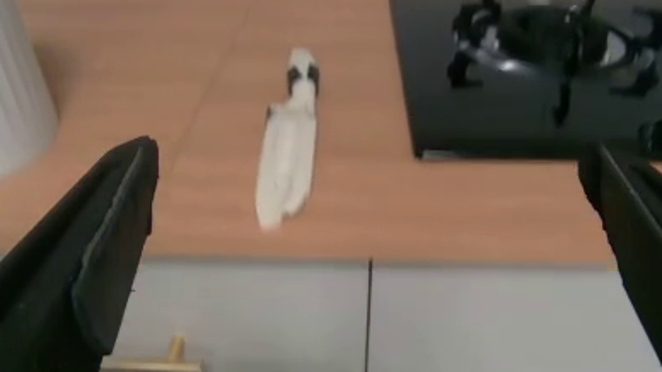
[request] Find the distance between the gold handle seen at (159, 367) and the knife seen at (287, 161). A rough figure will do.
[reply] Approx. 9 in.
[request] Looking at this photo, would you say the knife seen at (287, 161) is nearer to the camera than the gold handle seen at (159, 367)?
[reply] Yep.
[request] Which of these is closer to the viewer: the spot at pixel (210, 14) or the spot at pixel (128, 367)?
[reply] The spot at pixel (128, 367).
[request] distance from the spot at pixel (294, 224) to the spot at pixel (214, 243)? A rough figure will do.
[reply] Approx. 2 in.
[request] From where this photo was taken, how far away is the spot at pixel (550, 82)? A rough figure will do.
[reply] Approx. 21 in.
